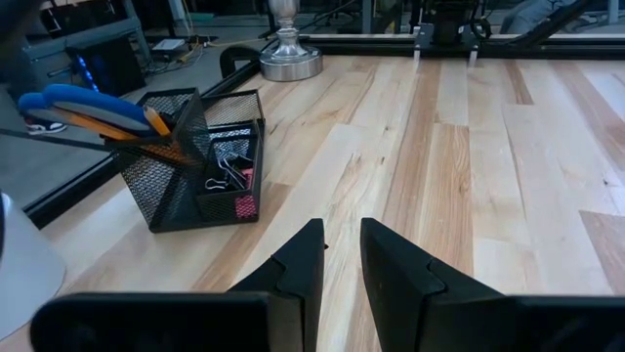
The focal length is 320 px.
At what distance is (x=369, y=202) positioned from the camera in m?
0.31

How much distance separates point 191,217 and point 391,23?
109.66 inches

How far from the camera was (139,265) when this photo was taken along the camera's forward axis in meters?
0.27

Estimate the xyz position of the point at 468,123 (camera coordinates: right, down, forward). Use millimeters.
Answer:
(204, -74, 418)

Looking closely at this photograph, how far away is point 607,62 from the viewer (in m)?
0.56

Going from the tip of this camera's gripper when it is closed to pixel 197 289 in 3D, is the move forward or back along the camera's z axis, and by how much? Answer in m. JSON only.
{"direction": "forward", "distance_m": 0.136}

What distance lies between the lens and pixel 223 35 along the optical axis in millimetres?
4508

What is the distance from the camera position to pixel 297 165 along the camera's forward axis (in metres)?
0.37

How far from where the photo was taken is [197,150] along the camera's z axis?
0.31 metres

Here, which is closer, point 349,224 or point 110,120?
point 110,120

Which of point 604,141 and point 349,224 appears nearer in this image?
point 349,224

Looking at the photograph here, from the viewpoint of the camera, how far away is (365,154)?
14.94 inches

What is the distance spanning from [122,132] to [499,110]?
457 millimetres

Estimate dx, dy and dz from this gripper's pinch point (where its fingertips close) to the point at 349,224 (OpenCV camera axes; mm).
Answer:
(21, 22, 180)

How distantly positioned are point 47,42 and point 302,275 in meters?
3.46

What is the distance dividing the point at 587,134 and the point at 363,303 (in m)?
0.36

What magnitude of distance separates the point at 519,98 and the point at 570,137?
0.12 meters

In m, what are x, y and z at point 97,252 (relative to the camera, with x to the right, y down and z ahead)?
(-0.197, 0.067, 0.284)

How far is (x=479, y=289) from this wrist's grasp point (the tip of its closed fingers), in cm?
5.4

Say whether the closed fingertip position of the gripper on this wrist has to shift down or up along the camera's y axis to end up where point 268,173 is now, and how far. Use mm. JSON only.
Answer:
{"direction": "up", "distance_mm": 25}

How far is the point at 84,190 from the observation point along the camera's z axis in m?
0.35

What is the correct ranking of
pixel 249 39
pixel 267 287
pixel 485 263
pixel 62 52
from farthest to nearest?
pixel 249 39 > pixel 62 52 > pixel 485 263 > pixel 267 287

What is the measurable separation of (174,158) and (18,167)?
262.1 cm

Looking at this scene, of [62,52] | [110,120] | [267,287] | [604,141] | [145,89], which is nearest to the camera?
[267,287]

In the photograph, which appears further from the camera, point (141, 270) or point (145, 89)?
point (145, 89)

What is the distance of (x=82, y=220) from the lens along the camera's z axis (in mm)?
322

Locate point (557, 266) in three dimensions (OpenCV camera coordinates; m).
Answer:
(0.183, 0.066, 0.236)
